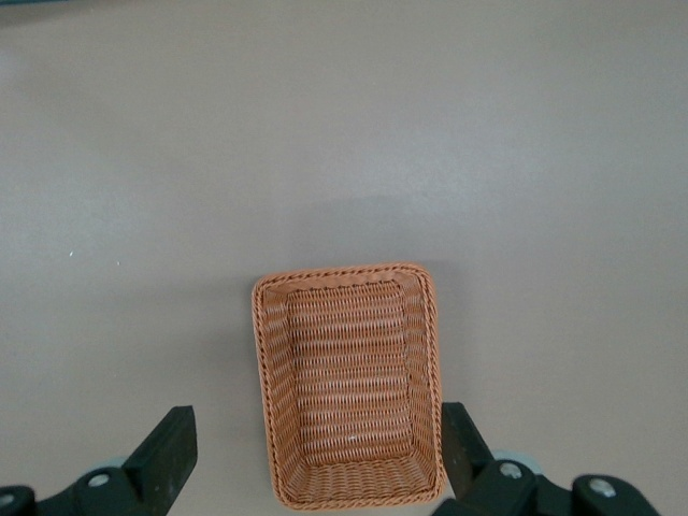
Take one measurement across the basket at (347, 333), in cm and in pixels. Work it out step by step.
True size ≈ 24.1 cm
Opposite edges: (262, 394), (439, 380)
Size in pixels = √((439 − 262)² + (394 − 380)²) = 178 px
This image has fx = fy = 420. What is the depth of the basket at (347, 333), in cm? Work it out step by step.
Distance from the camera = focal length × true size / size in pixels = 420 × 24.1 / 178 = 56.9 cm
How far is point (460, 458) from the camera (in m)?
0.123
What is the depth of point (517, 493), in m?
0.095
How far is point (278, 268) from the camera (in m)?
0.612
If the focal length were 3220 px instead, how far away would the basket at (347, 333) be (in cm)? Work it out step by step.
Distance from the camera = focal length × true size / size in pixels = 3220 × 24.1 / 178 = 436.0 cm
